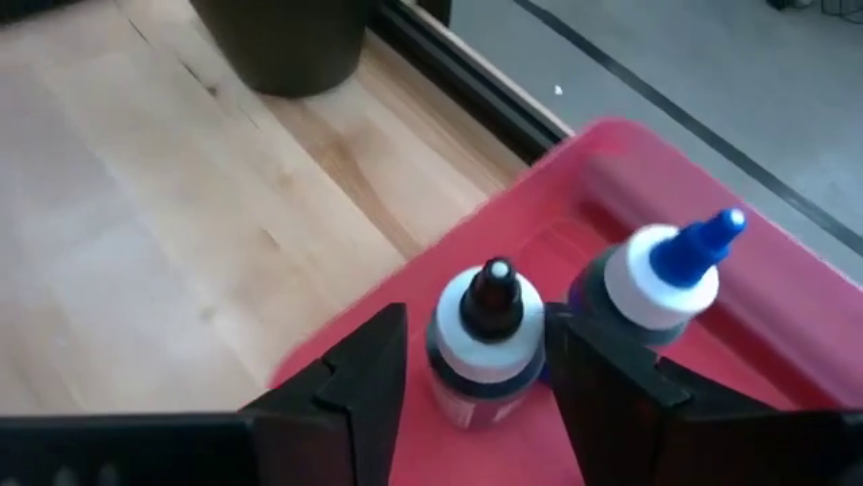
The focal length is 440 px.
<question>Suppose a hand presses on the camera-view right side of the blue-capped bottle near x=668, y=269 and shoves it sideways; will the blue-capped bottle near x=668, y=269 go toward the gripper or away from the gripper?</question>
<answer>Toward the gripper.</answer>
<question>Within the frame, could more equal-width items be lined up side by side to the left of the blue-capped bottle near x=668, y=269 than to its right?</question>
<answer>Yes.</answer>
